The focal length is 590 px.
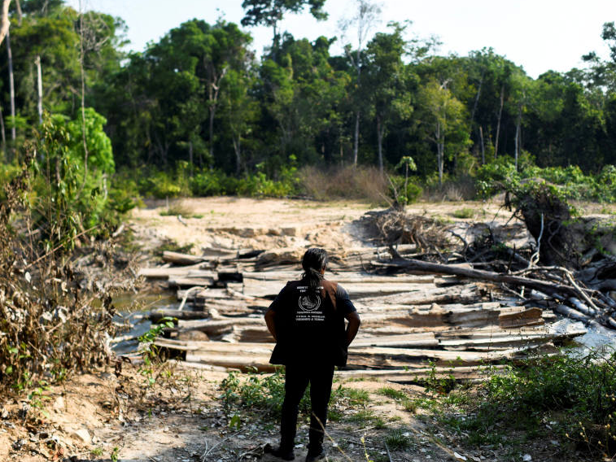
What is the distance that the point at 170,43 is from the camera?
32.5 m

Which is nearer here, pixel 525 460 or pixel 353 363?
pixel 525 460

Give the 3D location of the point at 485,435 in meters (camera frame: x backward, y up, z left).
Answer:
(-4.97, -1.74, -1.51)

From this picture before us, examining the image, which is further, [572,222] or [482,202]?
[482,202]

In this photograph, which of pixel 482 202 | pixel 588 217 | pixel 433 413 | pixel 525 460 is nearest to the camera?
pixel 525 460

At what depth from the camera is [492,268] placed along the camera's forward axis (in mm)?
13745

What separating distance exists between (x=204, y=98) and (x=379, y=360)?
2790cm

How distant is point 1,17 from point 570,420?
7.23 metres

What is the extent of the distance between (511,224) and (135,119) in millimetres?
21695

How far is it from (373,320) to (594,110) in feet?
90.0

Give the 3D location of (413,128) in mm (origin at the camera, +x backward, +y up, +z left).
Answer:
(-31128, 5448, -5644)

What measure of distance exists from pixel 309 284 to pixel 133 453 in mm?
1942

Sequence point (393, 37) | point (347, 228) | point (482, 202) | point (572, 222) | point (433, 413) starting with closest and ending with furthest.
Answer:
point (433, 413)
point (572, 222)
point (347, 228)
point (482, 202)
point (393, 37)

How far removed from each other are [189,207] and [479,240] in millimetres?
12872

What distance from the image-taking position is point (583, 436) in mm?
4320

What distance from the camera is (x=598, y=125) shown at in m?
31.1

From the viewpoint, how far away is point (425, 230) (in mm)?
16057

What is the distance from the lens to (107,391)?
18.4 ft

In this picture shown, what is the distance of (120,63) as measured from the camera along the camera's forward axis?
4073 centimetres

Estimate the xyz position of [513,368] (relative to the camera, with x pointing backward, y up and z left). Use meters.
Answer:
(-6.74, -1.58, -2.37)

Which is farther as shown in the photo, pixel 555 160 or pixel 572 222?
pixel 555 160

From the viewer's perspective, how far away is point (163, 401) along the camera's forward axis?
580 cm

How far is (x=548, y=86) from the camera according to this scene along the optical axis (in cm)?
3362
